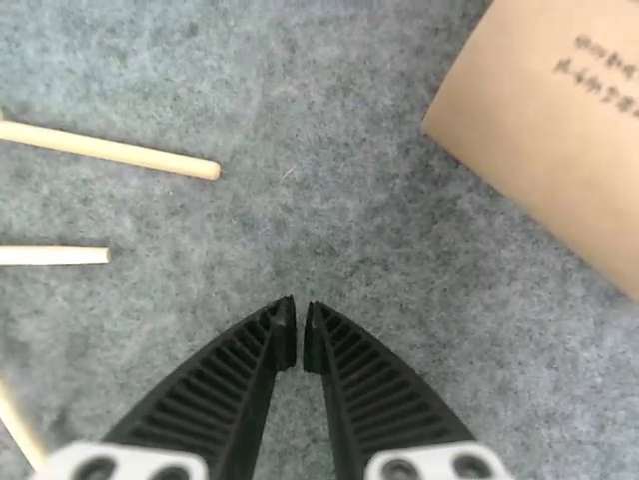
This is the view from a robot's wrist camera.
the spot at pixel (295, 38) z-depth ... 14.3 cm
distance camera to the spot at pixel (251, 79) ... 14.2 cm
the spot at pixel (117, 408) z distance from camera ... 13.1 cm
